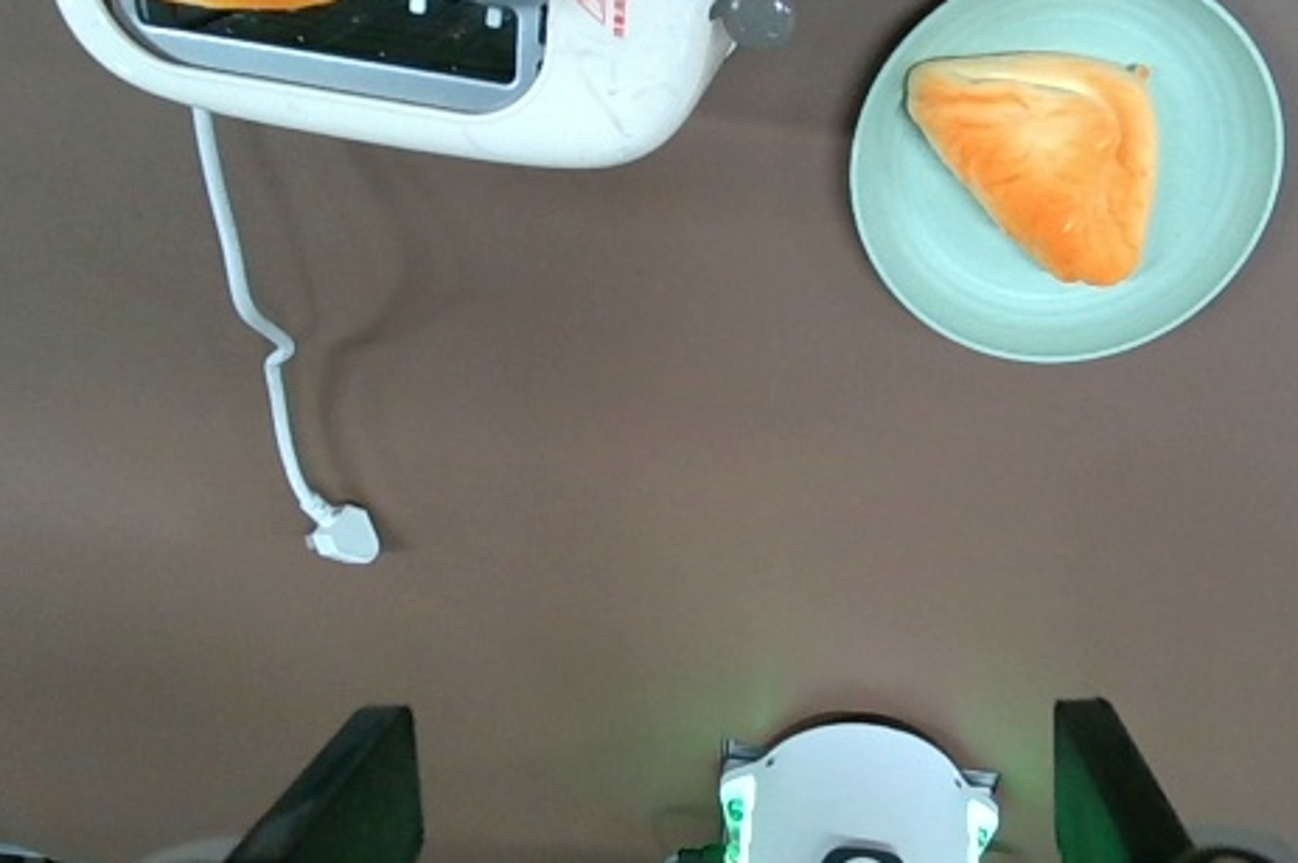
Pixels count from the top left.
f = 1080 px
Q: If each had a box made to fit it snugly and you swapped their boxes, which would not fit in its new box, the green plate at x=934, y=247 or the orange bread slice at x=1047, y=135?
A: the green plate
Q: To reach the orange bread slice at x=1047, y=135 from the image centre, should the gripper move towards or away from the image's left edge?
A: away from
